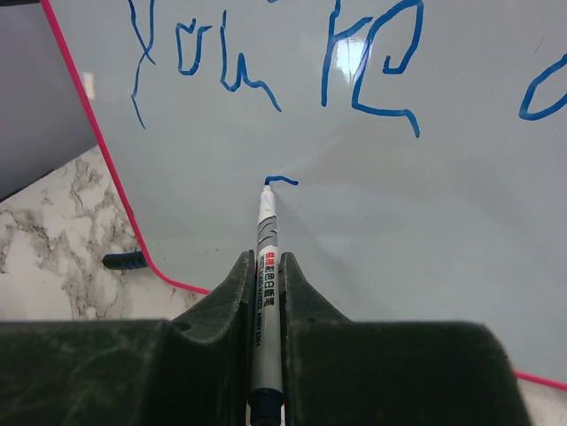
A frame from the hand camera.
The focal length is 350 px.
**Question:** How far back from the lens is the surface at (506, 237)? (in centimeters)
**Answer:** 17.1 cm

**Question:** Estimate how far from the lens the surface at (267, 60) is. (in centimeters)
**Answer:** 16.4 cm

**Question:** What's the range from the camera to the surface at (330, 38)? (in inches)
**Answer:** 5.9 in

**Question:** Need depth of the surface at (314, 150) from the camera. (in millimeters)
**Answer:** 182 mm

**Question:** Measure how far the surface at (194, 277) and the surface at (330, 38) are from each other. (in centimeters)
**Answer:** 21.0 cm

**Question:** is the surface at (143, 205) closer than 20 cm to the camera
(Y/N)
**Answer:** N

